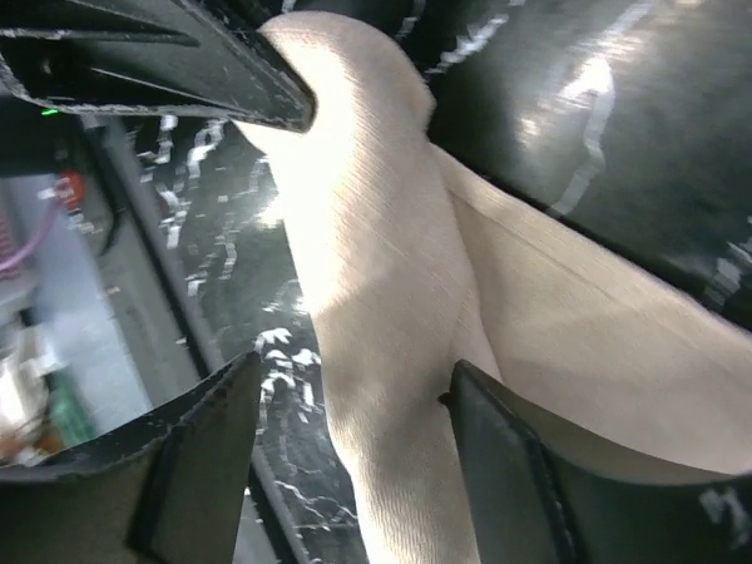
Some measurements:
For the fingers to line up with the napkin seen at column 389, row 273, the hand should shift 1 centimeter to the right.
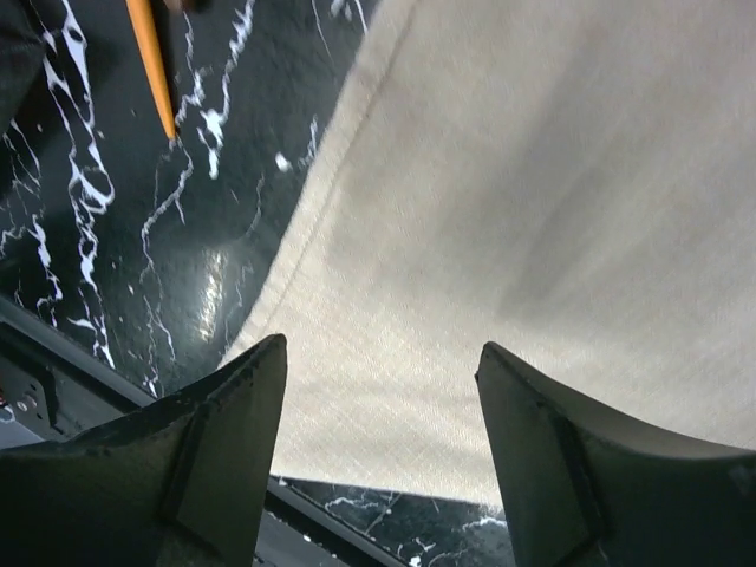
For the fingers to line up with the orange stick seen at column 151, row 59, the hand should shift 8 centimeters to the left.
